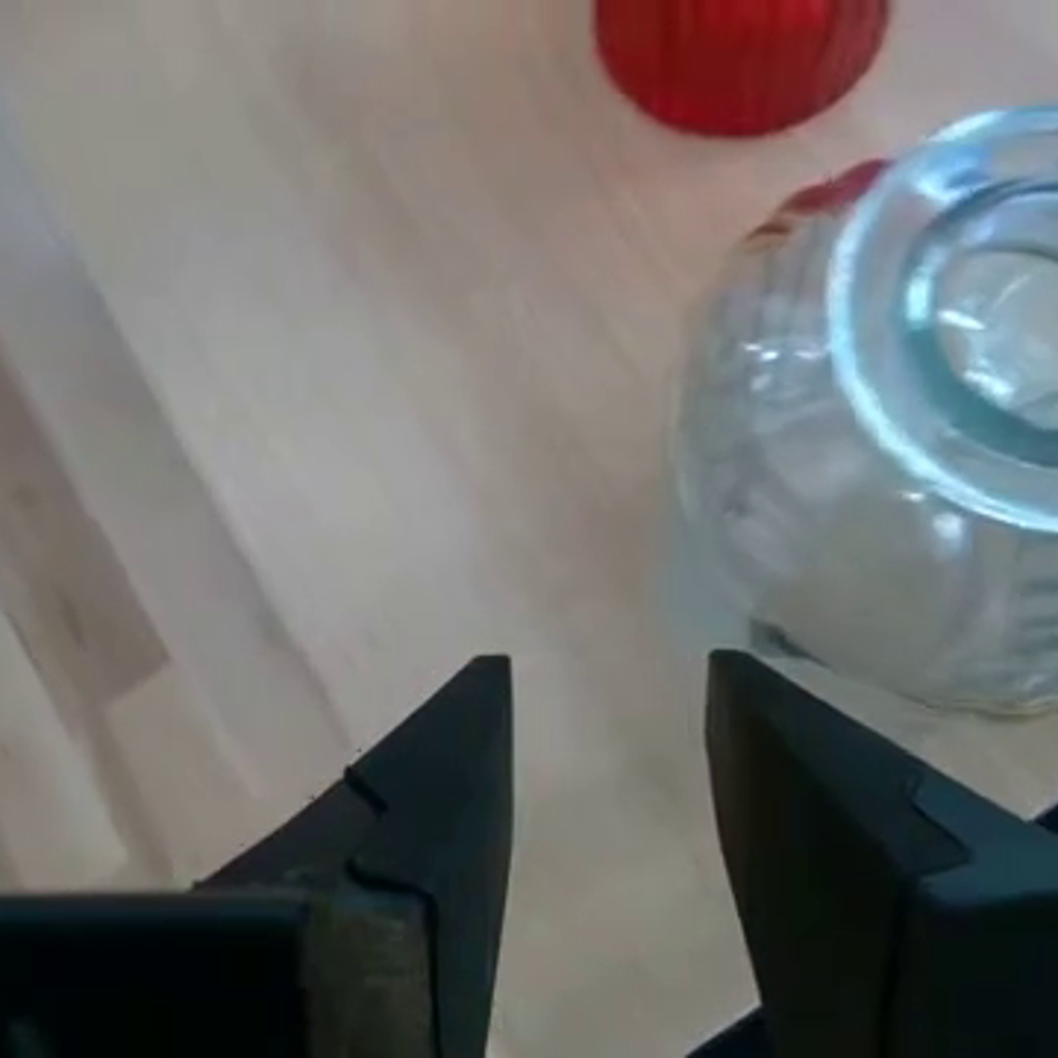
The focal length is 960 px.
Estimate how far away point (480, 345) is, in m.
0.18
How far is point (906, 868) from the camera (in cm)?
6.2
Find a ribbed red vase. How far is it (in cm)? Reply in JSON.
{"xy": [733, 69], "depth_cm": 17.2}
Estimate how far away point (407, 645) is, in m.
0.17
